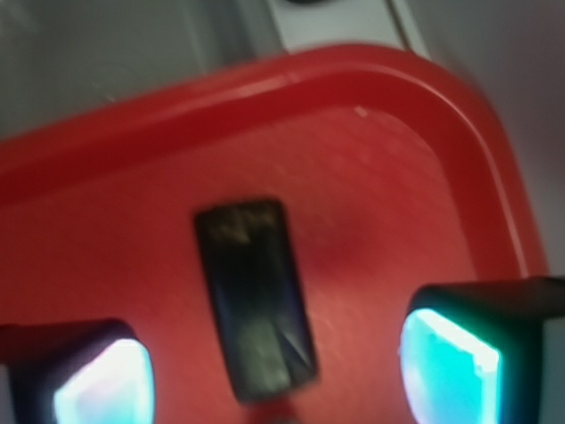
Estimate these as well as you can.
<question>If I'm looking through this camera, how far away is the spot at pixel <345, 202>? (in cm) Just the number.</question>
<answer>12.5</answer>
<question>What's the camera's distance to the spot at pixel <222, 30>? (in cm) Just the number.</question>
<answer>13.6</answer>
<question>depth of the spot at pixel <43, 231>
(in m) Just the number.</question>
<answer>0.115</answer>
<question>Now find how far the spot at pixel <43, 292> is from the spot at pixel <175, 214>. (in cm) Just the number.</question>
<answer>5.6</answer>
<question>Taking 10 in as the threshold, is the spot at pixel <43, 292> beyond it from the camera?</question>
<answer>no</answer>
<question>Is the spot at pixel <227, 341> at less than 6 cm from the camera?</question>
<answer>no</answer>
